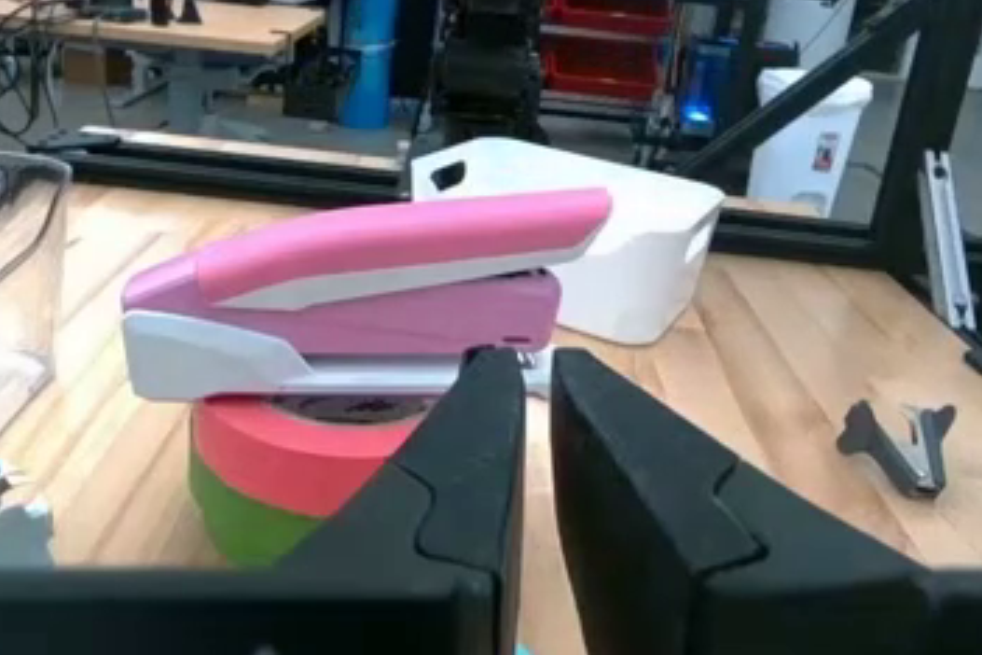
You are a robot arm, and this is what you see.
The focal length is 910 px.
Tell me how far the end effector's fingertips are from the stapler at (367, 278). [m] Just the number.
0.199
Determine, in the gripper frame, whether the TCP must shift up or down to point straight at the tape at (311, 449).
down
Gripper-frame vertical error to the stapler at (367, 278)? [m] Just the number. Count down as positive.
0.061
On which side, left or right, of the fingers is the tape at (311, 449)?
left
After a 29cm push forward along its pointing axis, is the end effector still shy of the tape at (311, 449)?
No
